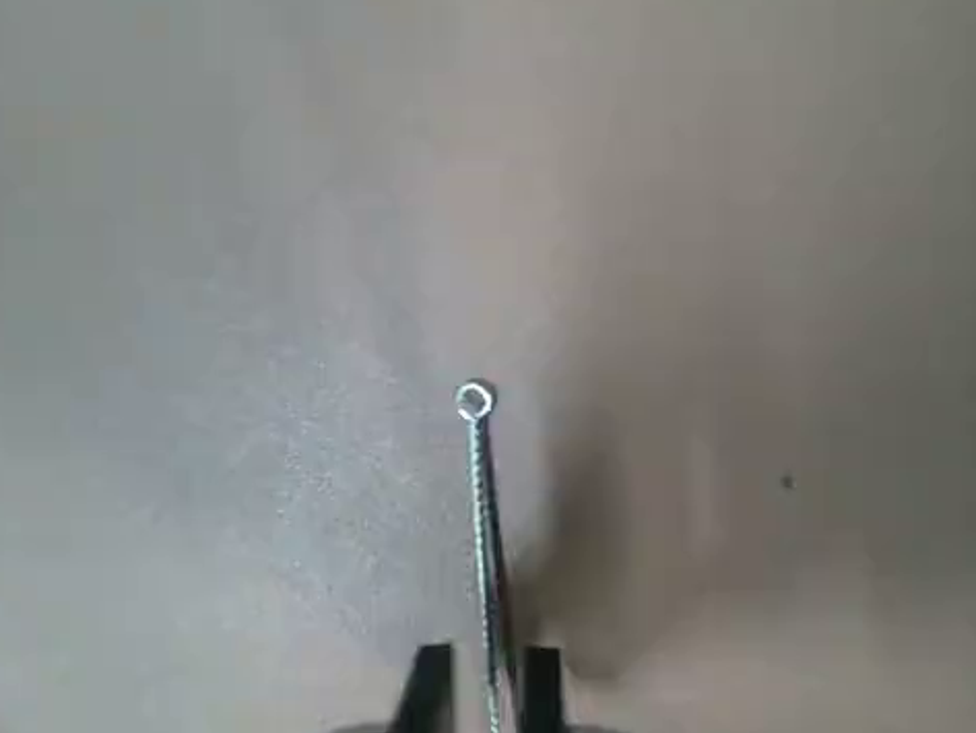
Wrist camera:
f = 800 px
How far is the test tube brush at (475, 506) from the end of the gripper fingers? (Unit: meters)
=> 0.035 meters, roughly.
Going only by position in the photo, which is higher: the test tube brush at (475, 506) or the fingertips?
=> The test tube brush at (475, 506) is higher in the photo.
